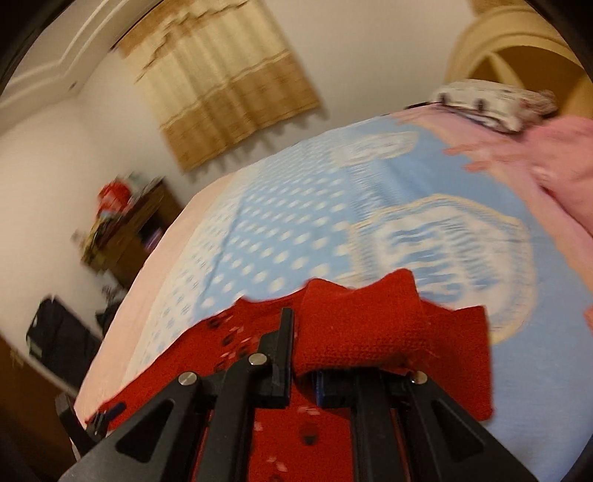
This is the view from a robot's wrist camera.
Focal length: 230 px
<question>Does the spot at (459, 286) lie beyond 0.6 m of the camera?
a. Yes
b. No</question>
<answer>b</answer>
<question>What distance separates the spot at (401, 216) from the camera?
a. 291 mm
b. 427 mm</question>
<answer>b</answer>
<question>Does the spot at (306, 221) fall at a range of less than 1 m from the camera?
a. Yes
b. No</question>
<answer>a</answer>
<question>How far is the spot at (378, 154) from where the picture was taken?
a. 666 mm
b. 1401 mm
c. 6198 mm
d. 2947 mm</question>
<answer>a</answer>
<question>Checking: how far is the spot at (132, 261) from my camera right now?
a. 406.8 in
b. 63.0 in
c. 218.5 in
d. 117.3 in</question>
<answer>b</answer>
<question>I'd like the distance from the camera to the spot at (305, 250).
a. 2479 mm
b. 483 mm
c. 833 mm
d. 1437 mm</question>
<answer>b</answer>
